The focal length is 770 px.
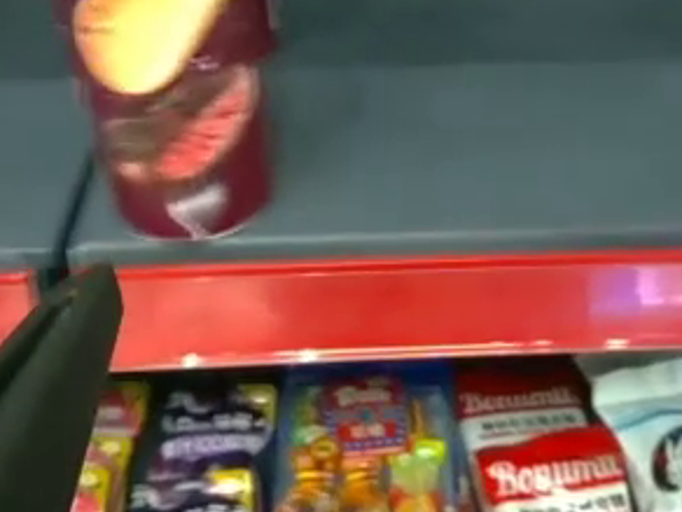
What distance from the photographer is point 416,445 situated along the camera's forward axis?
2.155ft

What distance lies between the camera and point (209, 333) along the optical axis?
294 millimetres

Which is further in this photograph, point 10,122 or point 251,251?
point 10,122

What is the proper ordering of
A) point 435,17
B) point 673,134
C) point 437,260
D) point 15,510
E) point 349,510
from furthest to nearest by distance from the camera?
1. point 349,510
2. point 435,17
3. point 673,134
4. point 437,260
5. point 15,510

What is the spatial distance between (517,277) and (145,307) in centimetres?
14.1

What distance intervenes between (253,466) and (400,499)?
13.4 cm

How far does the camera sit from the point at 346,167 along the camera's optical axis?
333 mm

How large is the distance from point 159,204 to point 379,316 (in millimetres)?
92

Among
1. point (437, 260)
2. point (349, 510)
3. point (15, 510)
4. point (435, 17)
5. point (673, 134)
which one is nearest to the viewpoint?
point (15, 510)

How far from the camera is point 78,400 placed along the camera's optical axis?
0.107m

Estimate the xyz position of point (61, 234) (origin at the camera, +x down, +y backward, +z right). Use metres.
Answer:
(-0.008, -0.310, -0.111)

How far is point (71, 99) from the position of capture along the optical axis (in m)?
0.384

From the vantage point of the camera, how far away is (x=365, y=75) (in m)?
0.396

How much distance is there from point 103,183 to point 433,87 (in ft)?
0.539

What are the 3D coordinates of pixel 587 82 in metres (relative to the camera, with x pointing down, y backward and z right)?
(-0.085, -0.386, 0.123)

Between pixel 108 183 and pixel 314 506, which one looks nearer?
pixel 108 183

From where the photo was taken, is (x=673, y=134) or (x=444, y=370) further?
(x=444, y=370)

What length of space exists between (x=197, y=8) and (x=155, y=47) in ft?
0.061

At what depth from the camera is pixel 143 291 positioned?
0.951ft

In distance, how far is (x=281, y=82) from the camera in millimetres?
392

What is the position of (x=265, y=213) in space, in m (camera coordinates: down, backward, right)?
(-0.016, -0.308, -0.030)

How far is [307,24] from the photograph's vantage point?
443 mm

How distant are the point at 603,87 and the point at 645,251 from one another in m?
0.123
